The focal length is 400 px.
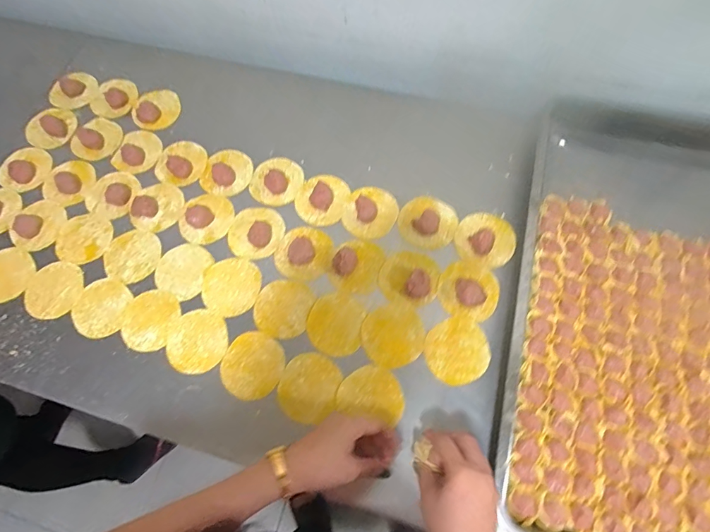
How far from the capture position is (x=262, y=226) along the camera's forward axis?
0.59 metres

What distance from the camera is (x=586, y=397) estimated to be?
1.526 feet

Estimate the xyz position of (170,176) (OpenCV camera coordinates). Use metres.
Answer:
(-0.289, -0.141, 0.633)

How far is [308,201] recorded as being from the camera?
60.8 cm

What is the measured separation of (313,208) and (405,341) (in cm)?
23.8

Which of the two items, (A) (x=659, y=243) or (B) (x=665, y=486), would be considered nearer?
(B) (x=665, y=486)

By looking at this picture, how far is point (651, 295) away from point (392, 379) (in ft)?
1.12

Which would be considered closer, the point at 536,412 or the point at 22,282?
the point at 536,412

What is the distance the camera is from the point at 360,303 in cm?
54.8

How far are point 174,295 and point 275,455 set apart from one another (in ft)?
0.93

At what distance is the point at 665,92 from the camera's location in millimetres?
604

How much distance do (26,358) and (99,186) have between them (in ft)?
0.88

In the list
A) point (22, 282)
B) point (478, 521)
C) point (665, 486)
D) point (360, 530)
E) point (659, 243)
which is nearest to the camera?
point (478, 521)

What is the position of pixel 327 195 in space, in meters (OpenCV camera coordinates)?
(-0.040, -0.105, 0.600)

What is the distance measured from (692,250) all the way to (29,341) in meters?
0.89

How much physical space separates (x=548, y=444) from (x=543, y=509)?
0.07 meters

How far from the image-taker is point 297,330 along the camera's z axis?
21.36 inches

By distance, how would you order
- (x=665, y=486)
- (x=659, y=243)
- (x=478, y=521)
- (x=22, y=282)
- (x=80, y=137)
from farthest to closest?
(x=80, y=137) → (x=22, y=282) → (x=659, y=243) → (x=665, y=486) → (x=478, y=521)

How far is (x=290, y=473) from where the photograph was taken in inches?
15.67

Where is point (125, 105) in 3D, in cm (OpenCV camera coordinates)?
(-39.2, -27.4, 68.9)

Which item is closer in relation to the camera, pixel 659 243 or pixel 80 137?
pixel 659 243

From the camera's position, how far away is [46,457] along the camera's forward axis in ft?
3.09

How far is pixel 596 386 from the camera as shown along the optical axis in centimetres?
47.1
